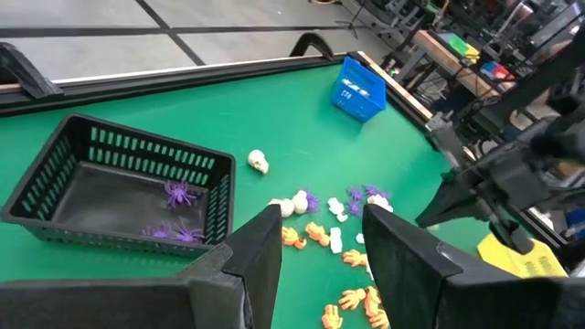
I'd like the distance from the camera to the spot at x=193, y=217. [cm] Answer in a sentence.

The range from the camera to the spot at x=193, y=217 is 31.4 centimeters.

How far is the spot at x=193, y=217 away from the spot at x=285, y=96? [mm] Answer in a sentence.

The vector from the spot at x=193, y=217 to the spot at x=285, y=96 has a length of 320 millimeters.

